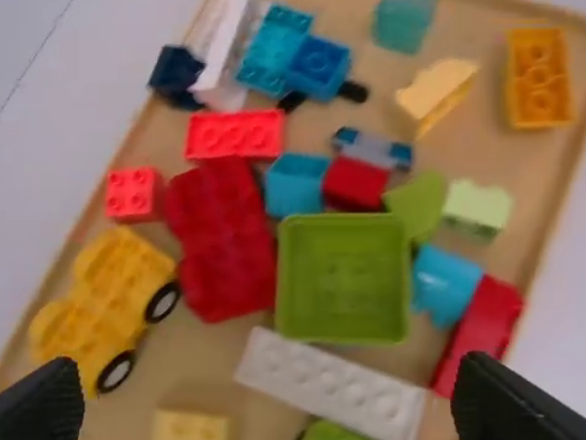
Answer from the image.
Tell which is farther away: point x=59, y=381 or point x=331, y=41. Tell me briefly.

Point x=331, y=41, by depth.

In this picture, how far from the camera is point x=255, y=226? (in m) Tell me briefly.

Maybe 0.285m.

how far away is point x=59, y=381 from point x=35, y=302
(in m) Tell me briefly.

Best guess: 0.265m.

